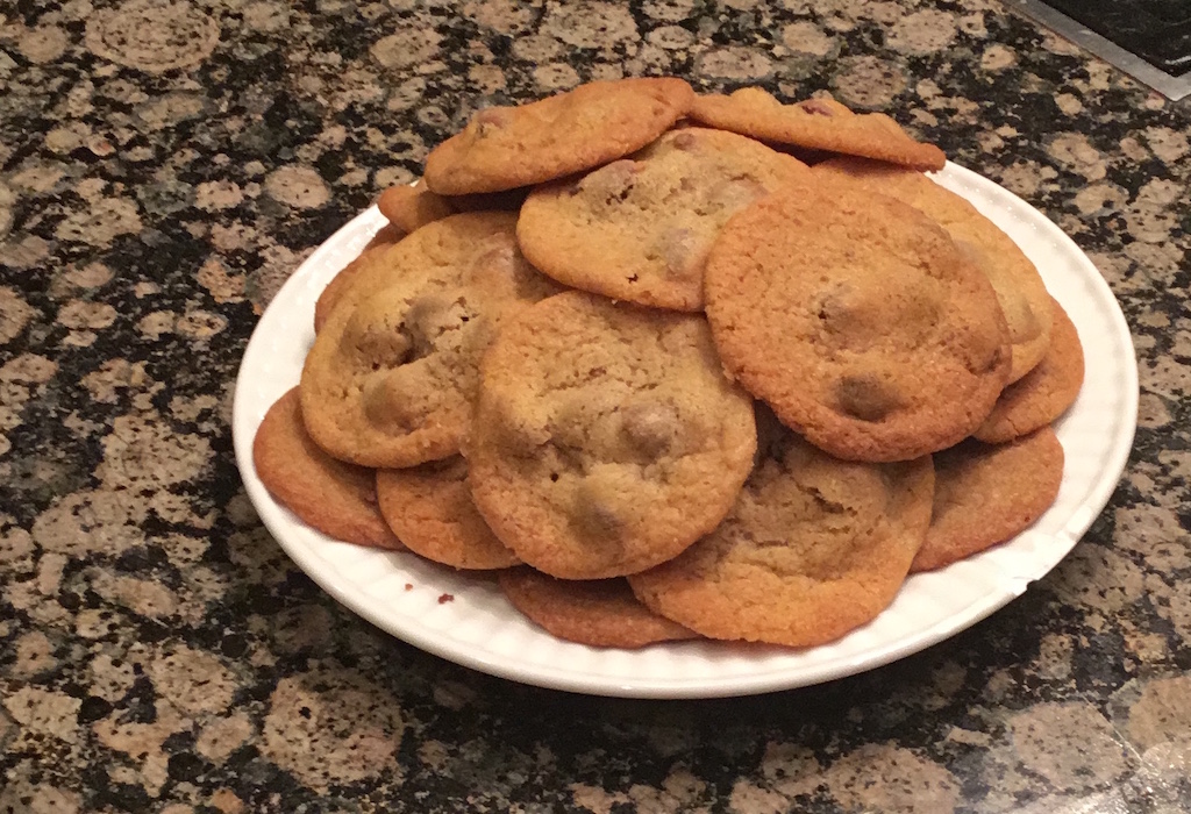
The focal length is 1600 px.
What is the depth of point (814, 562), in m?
0.437
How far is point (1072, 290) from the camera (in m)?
0.515
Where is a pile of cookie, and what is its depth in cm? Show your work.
Location: (683, 370)
Opposite edges: (301, 376), (1082, 364)
Apparent size = √((1082 − 301)² + (376 − 364)²) = 781 px
Actual size ≈ 22.0 cm
Depth = focal length × actual size / apparent size = 1600 × 22.0 / 781 = 45.1 cm
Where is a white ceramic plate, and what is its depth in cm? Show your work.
Location: (711, 664)
Opposite edges: (290, 550), (1119, 471)
Apparent size = √((1119 − 290)² + (550 − 471)²) = 833 px
Actual size ≈ 23.3 cm
Depth = focal length × actual size / apparent size = 1600 × 23.3 / 833 = 44.8 cm
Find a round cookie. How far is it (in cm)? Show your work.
Location: (855, 322)
Opposite edges: (722, 233), (989, 411)
Apparent size = √((989 − 722)² + (411 − 233)²) = 321 px
Actual size ≈ 8.9 cm
Depth = focal length × actual size / apparent size = 1600 × 8.9 / 321 = 44.4 cm
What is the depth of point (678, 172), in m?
0.474
